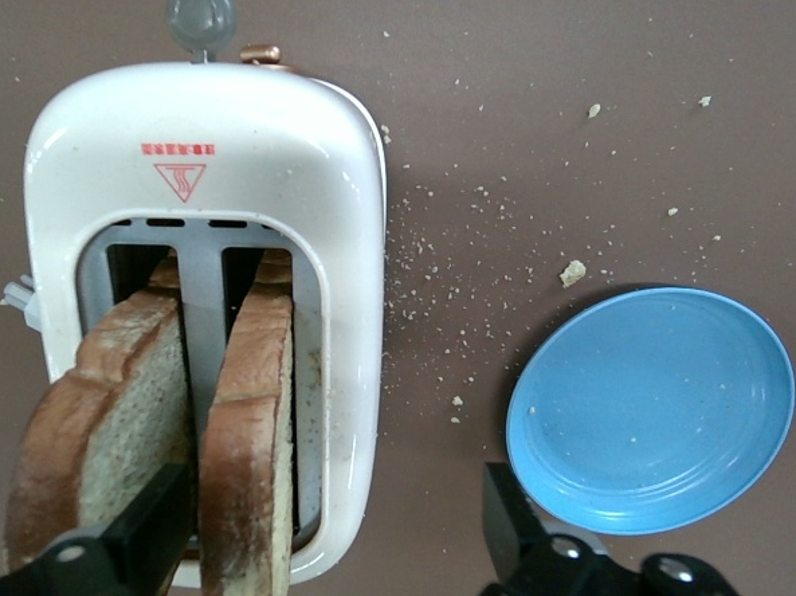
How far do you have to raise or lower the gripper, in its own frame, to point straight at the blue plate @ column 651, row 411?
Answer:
Move 5.4 centimetres down.
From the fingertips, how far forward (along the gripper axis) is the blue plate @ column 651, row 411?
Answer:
21.3 centimetres more.
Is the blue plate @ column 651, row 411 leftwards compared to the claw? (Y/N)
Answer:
N
